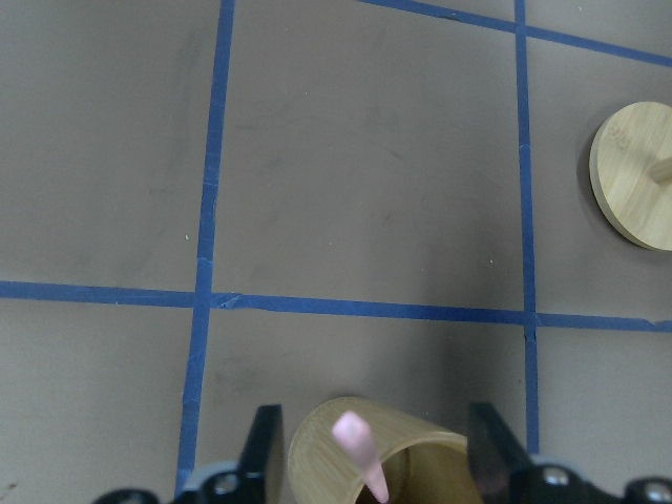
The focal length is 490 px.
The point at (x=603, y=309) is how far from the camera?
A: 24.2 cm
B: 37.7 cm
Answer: B
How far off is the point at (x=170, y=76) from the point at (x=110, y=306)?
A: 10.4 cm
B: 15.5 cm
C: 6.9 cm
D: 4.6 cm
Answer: B
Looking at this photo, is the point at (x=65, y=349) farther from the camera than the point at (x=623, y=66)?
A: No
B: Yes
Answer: A
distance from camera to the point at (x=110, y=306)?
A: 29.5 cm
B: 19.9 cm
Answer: A
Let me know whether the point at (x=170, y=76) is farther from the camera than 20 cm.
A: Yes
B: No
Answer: A
